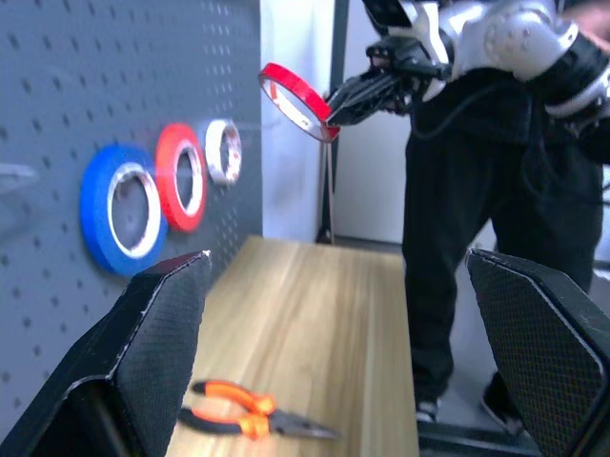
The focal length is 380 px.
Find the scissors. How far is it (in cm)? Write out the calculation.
Pixel: (263, 419)
Opposite edges: (256, 439), (264, 395)
Size in the image = √((264 - 256)² + (439 - 395)²) = 45 px
Physical size ≈ 4.2 cm
Depth = focal length · physical size / size in the image = 380 · 4.2 / 45 = 35.5 cm
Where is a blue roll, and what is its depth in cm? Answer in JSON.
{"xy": [117, 161], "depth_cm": 29.2}
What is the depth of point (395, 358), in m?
0.45
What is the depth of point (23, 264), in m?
0.23
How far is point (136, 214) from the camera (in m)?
0.33
